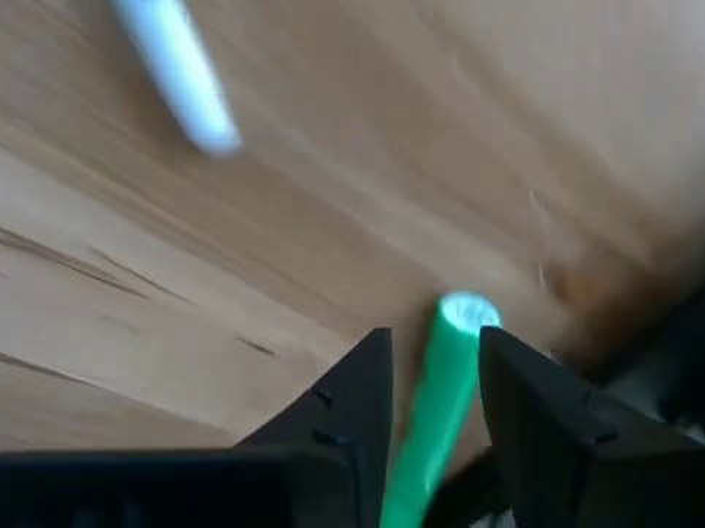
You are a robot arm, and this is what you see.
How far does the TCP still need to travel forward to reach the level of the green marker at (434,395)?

Around 4.1 centimeters.

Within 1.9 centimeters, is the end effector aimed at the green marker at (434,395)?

No.

